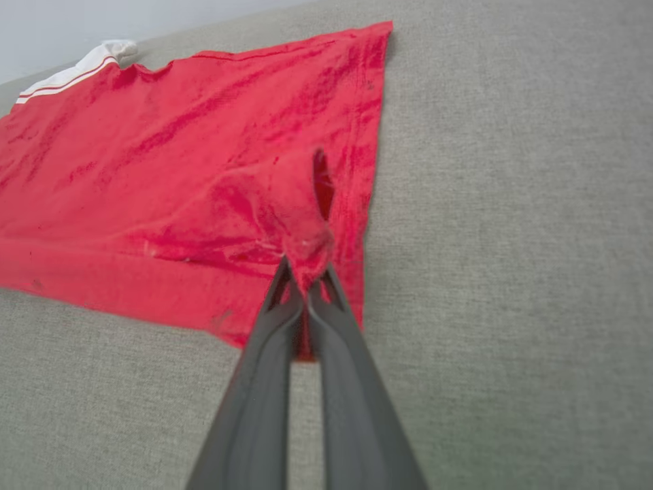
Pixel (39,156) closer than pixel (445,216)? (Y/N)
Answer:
N
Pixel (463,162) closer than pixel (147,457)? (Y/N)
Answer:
N
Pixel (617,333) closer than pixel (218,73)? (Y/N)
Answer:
Y
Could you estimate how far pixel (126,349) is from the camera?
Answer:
Approximately 17.4 centimeters
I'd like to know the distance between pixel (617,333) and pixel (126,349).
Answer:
Approximately 23.0 centimeters
